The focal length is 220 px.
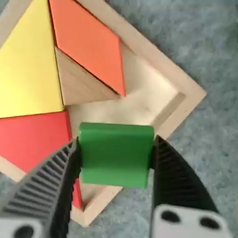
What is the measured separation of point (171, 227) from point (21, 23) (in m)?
0.117

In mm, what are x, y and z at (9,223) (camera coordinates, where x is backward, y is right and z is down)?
(-67, -34, 32)

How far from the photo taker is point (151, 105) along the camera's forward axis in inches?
5.64

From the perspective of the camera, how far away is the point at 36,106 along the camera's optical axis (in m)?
0.128

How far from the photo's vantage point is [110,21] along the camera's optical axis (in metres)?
0.121

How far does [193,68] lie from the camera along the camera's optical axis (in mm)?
142

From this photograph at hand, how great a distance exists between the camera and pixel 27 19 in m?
0.116

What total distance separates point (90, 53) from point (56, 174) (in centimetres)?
6.8

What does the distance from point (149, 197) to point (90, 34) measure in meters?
0.116

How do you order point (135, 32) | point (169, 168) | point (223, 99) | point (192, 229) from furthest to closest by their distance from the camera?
1. point (223, 99)
2. point (135, 32)
3. point (169, 168)
4. point (192, 229)

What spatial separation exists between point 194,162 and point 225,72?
6.2 cm

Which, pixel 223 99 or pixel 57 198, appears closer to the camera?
pixel 57 198

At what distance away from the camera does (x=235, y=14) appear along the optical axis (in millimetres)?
134

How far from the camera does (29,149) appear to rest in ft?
0.441

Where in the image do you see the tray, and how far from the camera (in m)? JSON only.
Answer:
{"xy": [192, 92], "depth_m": 0.136}

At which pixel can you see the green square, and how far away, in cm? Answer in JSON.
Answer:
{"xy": [115, 161], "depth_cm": 11.3}

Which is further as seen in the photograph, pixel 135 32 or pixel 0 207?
pixel 135 32

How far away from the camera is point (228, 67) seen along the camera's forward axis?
5.65 inches

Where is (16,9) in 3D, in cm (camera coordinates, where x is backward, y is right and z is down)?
(-11.5, -5.4, -5.8)
